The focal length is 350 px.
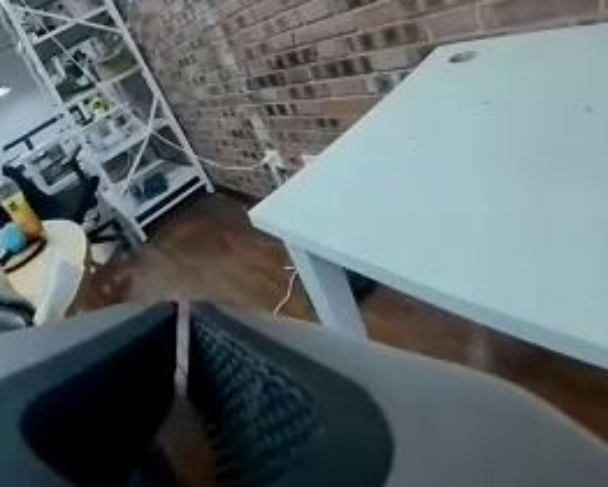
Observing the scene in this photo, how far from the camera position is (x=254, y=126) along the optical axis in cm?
151.1

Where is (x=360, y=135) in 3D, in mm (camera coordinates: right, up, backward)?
(95, 166, -558)

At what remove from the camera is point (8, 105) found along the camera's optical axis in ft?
9.367

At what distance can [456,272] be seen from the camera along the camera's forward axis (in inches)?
12.25

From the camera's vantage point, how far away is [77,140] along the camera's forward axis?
173.0 centimetres

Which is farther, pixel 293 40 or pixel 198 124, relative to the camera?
pixel 198 124

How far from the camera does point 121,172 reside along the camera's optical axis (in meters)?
2.167

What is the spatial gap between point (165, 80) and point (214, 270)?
3.833 ft

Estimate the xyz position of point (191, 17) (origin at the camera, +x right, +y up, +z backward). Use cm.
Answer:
(-43.9, 95.7, -123.0)

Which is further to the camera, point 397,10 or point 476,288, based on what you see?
point 397,10

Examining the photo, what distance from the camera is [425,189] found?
40.4 cm

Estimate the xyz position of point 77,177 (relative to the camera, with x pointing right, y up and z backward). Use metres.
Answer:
(-1.412, 0.357, -1.886)

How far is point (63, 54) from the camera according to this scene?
1652 millimetres

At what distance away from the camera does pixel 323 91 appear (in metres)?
1.084

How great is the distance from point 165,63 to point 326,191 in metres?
1.705

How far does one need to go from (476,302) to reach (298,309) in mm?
1135

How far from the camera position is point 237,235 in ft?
6.265

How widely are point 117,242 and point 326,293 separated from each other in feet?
7.124

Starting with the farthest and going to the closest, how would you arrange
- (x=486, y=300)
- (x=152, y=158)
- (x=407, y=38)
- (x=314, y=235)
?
(x=152, y=158) > (x=407, y=38) > (x=314, y=235) > (x=486, y=300)

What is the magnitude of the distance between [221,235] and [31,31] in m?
1.699

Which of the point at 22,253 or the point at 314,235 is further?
the point at 22,253

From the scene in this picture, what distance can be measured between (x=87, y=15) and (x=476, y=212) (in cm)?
224.8

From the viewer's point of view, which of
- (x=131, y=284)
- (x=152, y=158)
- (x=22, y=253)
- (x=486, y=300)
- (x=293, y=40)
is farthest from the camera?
(x=152, y=158)
